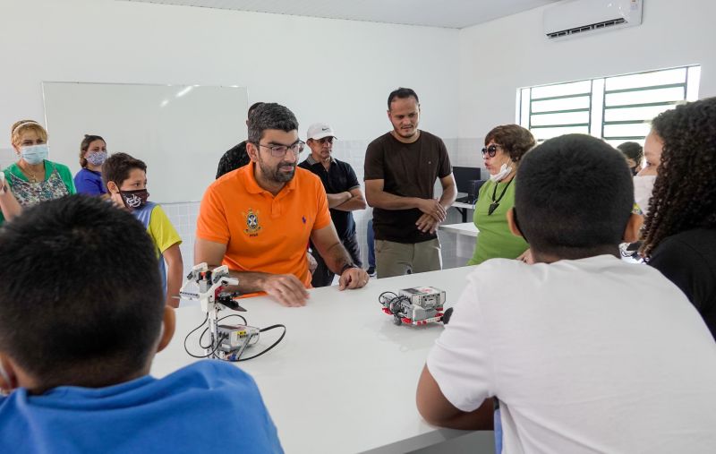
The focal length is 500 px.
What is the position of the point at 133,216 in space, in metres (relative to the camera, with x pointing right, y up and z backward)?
(-0.35, 0.02, -0.78)

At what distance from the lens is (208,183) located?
5078 millimetres

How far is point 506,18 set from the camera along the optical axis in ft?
19.0

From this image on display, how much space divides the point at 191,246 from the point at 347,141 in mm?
2081

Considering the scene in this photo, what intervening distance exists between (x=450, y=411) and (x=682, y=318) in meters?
0.50

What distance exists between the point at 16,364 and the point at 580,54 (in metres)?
5.47

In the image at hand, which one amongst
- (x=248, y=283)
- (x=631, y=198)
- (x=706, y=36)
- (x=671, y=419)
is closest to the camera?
(x=671, y=419)

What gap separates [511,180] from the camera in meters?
2.59

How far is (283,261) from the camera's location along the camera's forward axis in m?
2.30

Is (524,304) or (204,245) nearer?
(524,304)

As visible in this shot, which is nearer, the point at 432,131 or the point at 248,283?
the point at 248,283

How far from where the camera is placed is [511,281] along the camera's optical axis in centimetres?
96

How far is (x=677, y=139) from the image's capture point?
1.41m

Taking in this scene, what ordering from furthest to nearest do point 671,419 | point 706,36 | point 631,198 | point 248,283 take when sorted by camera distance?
point 706,36 → point 248,283 → point 631,198 → point 671,419

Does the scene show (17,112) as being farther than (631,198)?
Yes

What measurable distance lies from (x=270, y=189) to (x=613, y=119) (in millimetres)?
4051

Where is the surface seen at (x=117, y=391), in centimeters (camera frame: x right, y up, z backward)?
(-31, -21, -64)

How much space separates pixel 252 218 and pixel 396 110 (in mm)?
1562

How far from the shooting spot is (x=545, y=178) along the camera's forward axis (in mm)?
1068

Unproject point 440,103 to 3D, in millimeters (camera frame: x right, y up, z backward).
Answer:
(1056, 1576, -6355)

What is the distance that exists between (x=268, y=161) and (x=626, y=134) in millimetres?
3977

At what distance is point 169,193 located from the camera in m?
4.92

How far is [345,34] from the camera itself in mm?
5629
